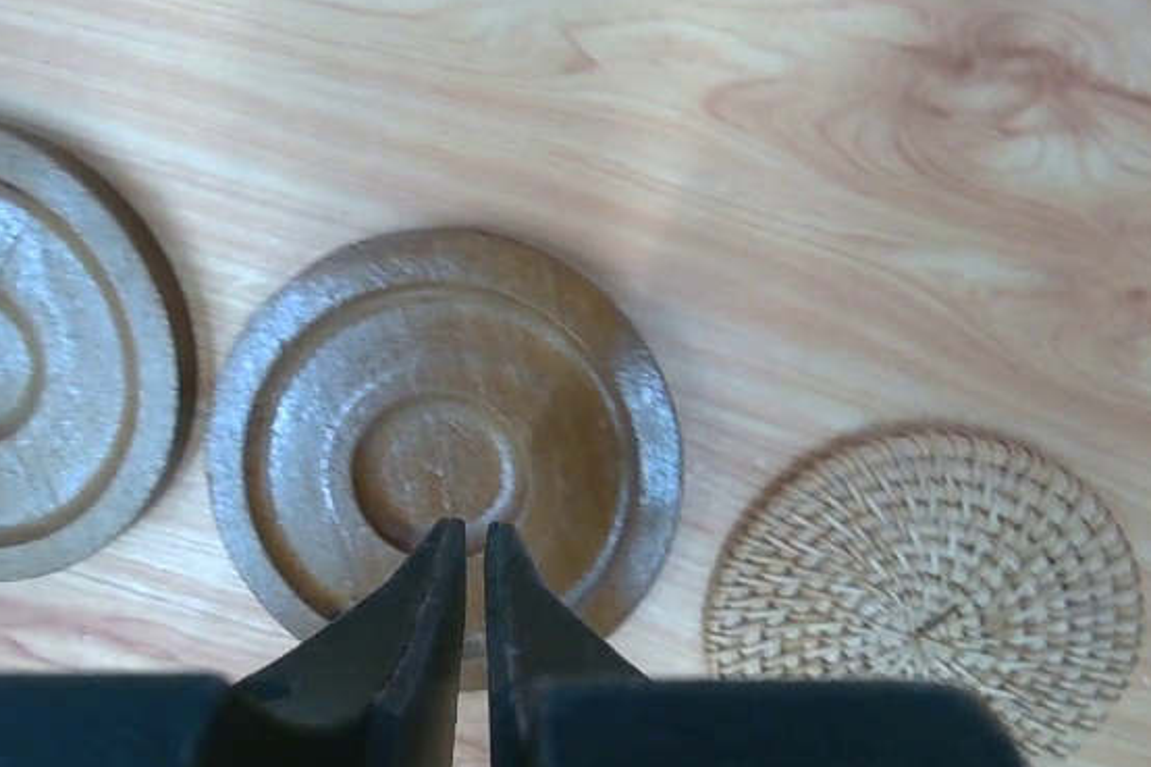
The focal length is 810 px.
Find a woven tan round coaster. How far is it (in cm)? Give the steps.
Pixel: (942, 556)
Edges: (739, 525), (1141, 631)
Apparent size = √((1141 - 739)² + (631 - 525)²) = 416 px
Real size ≈ 10.0 cm
Distance from the camera = focal length · real size / apparent size = 810 · 10.0 / 416 = 19.5 cm
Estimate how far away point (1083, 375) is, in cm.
17.9
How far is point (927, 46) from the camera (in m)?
0.164
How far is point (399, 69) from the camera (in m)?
0.172
